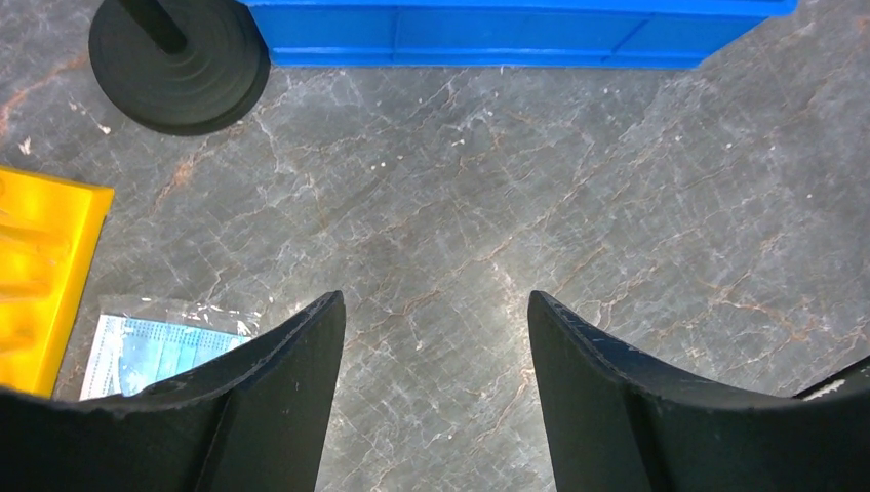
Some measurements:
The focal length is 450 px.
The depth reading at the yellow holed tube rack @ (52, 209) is 27.2 cm.
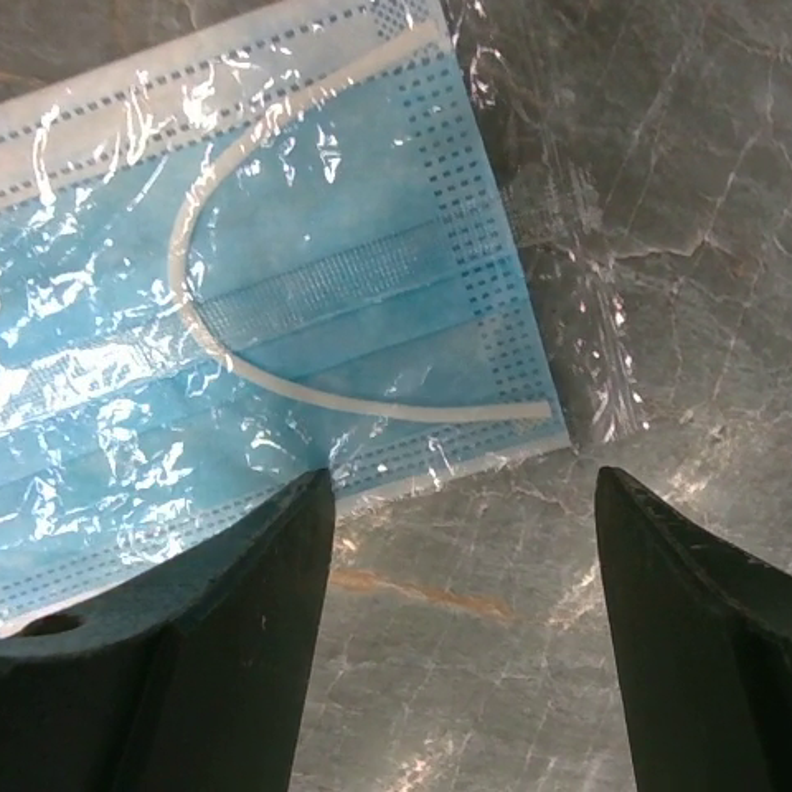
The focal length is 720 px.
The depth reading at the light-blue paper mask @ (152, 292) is 13.0 cm.
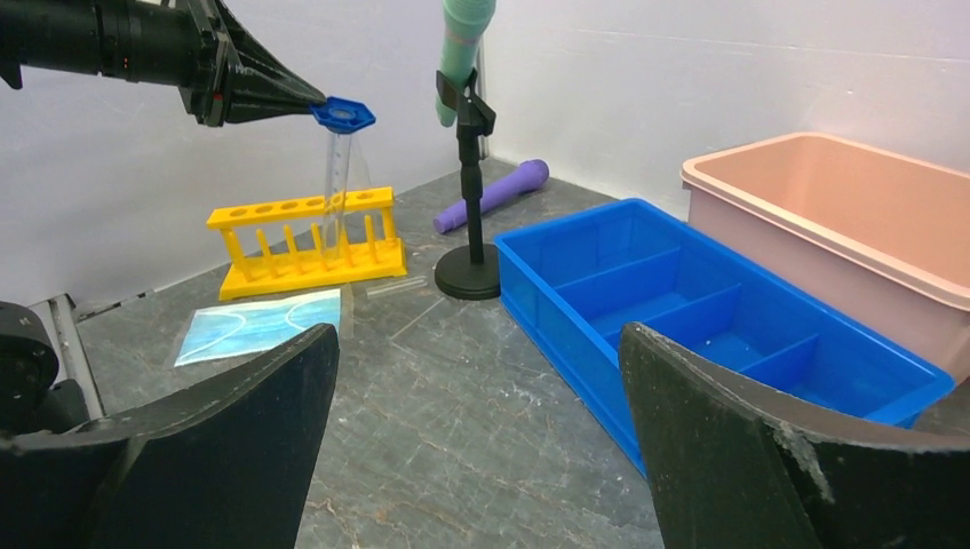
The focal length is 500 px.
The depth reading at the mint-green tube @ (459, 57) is 46.6 cm.
